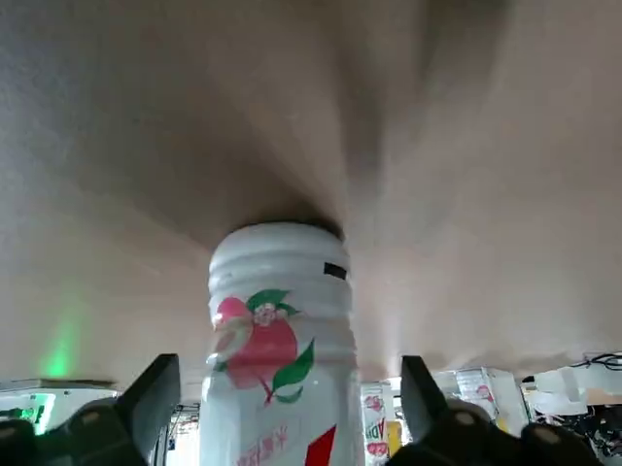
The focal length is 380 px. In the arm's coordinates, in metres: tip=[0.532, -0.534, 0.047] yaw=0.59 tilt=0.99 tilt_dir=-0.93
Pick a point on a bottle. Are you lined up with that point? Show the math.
Bottle: pixel (281, 341)
Where the gripper would land, going straight down: (288, 243)
Error right in the picture ≈ -0.003 m
Error up in the picture ≈ 0.026 m (as if seen from straight overhead; perspective puts the point's pixel below the landing spot)
Picture right, in the arm's axes = (cos(yaw), sin(yaw)) = (cos(0.59), sin(0.59)) = (0.831, 0.556)
Picture up, in the arm's axes = (-sin(yaw), cos(yaw)) = (-0.556, 0.831)
Move = error right × picture right + error up × picture up = -0.003 × (0.831, 0.556) + 0.026 × (-0.556, 0.831) = (-0.017, 0.020) m
Target = tip + move = (0.532, -0.534) + (-0.017, 0.020) = (0.515, -0.514) m
Length of the move = √((-0.017)² + 0.020²) = 0.026 m
Lined up (within 0.02 m)? 0.026 ≥ 0.02, so no
